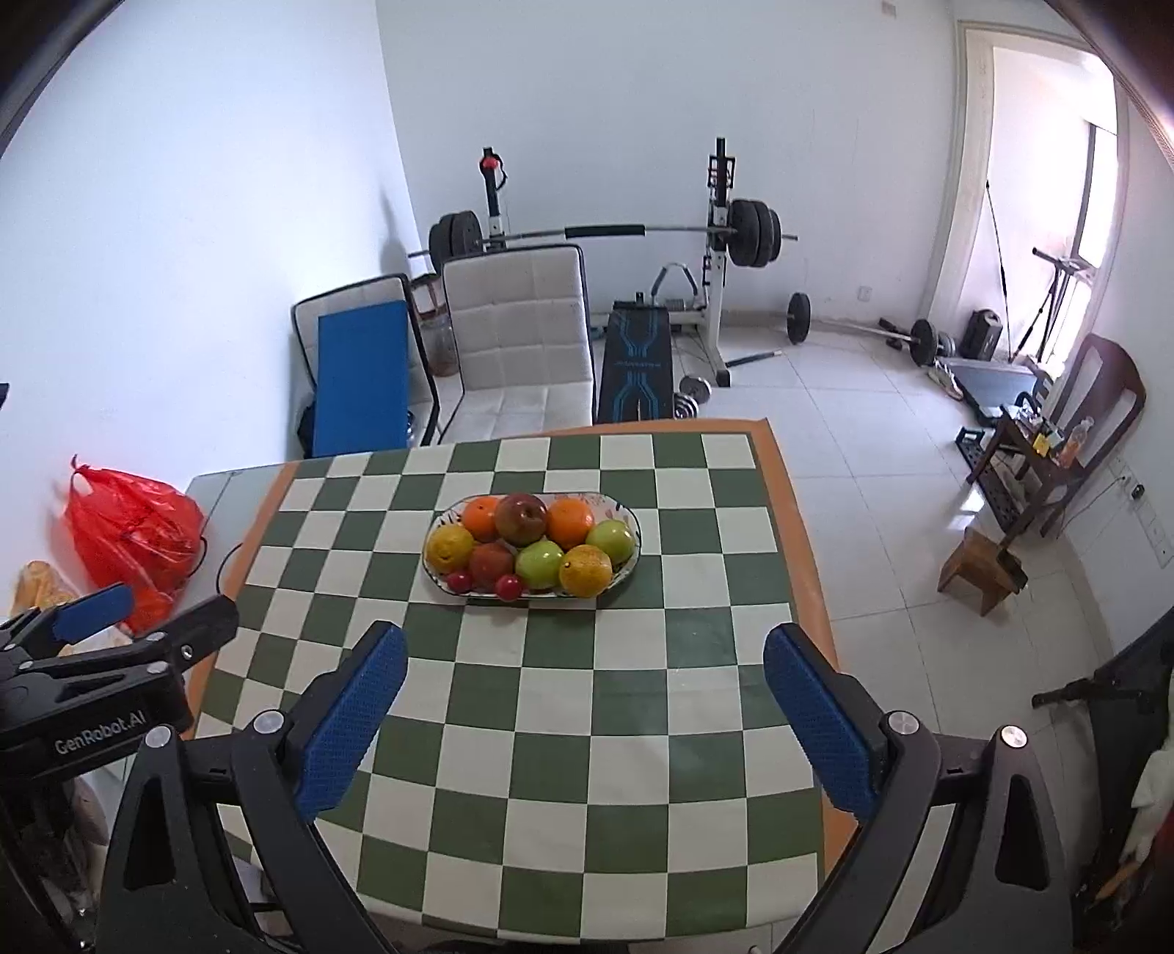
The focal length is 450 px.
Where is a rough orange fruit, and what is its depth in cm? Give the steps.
Pixel: (569, 518)
Edge pixels: (548, 522), (594, 524)
Apparent size = sqrt((594 - 548)**2 + (524 - 522)**2) = 46 px
Actual size ~ 5.5 cm
Distance from the camera = focal length * actual size / apparent size = 450 * 5.5 / 46 = 53.8 cm
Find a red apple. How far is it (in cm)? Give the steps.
Pixel: (519, 514)
Edge pixels: (520, 493), (520, 546)
Apparent size = 546 - 493 = 53 px
Actual size ~ 6.1 cm
Distance from the camera = focal length * actual size / apparent size = 450 * 6.1 / 53 = 51.8 cm
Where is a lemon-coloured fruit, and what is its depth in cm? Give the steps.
Pixel: (585, 574)
Edge pixels: (566, 590), (604, 552)
Apparent size = sqrt((604 - 566)**2 + (590 - 552)**2) = 54 px
Actual size ~ 5.7 cm
Distance from the camera = focal length * actual size / apparent size = 450 * 5.7 / 54 = 47.5 cm
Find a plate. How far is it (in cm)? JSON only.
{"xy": [605, 508], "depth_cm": 58.8}
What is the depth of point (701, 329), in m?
2.201
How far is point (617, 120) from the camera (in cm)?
153.2
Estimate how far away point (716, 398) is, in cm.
191.1
